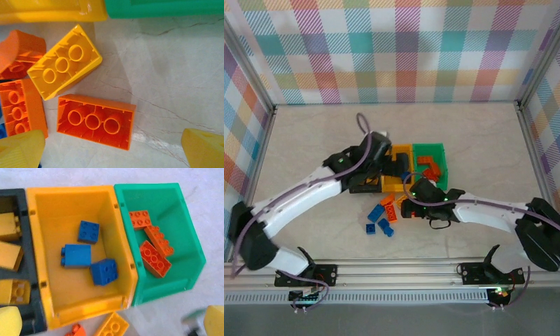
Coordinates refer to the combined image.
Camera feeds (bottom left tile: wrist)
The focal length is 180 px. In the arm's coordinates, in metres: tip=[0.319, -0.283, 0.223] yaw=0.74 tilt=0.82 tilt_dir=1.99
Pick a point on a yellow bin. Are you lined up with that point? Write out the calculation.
Yellow bin: at (57, 192)
Going straight down, the gripper lands at: (72, 310)
Gap right in the picture ≈ -0.033 m
Gap up in the picture ≈ 0.146 m
Picture right, in the arm's axes = (cos(yaw), sin(yaw)) = (cos(0.74), sin(0.74)) = (0.738, 0.674)
Picture up, in the arm's axes = (-sin(yaw), cos(yaw)) = (-0.674, 0.738)
Move = gap right × picture right + gap up × picture up = -0.033 × (0.738, 0.674) + 0.146 × (-0.674, 0.738) = (-0.123, 0.086) m
New position = tip + move = (0.319, -0.283) + (-0.123, 0.086) = (0.196, -0.197) m
Length of the move = √((-0.123)² + 0.086²) = 0.150 m
Lined up (within 0.02 m)? 0.150 ≥ 0.02, so no
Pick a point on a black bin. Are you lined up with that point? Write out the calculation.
Black bin: at (22, 197)
Going straight down, the gripper lands at: (72, 310)
Gap right in the picture ≈ -0.073 m
Gap up in the picture ≈ 0.133 m
Picture right, in the arm's axes = (cos(yaw), sin(yaw)) = (cos(0.74), sin(0.74)) = (0.738, 0.674)
Picture up, in the arm's axes = (-sin(yaw), cos(yaw)) = (-0.674, 0.738)
Move = gap right × picture right + gap up × picture up = -0.073 × (0.738, 0.674) + 0.133 × (-0.674, 0.738) = (-0.144, 0.049) m
New position = tip + move = (0.319, -0.283) + (-0.144, 0.049) = (0.175, -0.234) m
Length of the move = √((-0.144)² + 0.049²) = 0.152 m
Lined up (within 0.02 m)? 0.152 ≥ 0.02, so no
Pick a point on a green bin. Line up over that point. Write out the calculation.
Green bin: at (188, 232)
Going straight down, the gripper lands at: (72, 310)
Gap right in the picture ≈ 0.175 m
Gap up in the picture ≈ 0.118 m
Picture right, in the arm's axes = (cos(yaw), sin(yaw)) = (cos(0.74), sin(0.74)) = (0.738, 0.674)
Picture up, in the arm's axes = (-sin(yaw), cos(yaw)) = (-0.674, 0.738)
Move = gap right × picture right + gap up × picture up = 0.175 × (0.738, 0.674) + 0.118 × (-0.674, 0.738) = (0.050, 0.205) m
New position = tip + move = (0.319, -0.283) + (0.050, 0.205) = (0.369, -0.078) m
Length of the move = √(0.050² + 0.205²) = 0.211 m
Lined up before moving (within 0.02 m)? 0.211 ≥ 0.02, so no
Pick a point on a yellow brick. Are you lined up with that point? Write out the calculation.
Yellow brick: at (107, 333)
Going straight down, the gripper lands at: (72, 310)
Gap right in the picture ≈ 0.058 m
Gap up in the picture ≈ -0.035 m
Picture right, in the arm's axes = (cos(yaw), sin(yaw)) = (cos(0.74), sin(0.74)) = (0.738, 0.674)
Picture up, in the arm's axes = (-sin(yaw), cos(yaw)) = (-0.674, 0.738)
Move = gap right × picture right + gap up × picture up = 0.058 × (0.738, 0.674) + (-0.035) × (-0.674, 0.738) = (0.066, 0.013) m
New position = tip + move = (0.319, -0.283) + (0.066, 0.013) = (0.385, -0.270) m
Length of the move = √(0.066² + 0.013²) = 0.067 m
Lined up (within 0.02 m)? 0.067 ≥ 0.02, so no
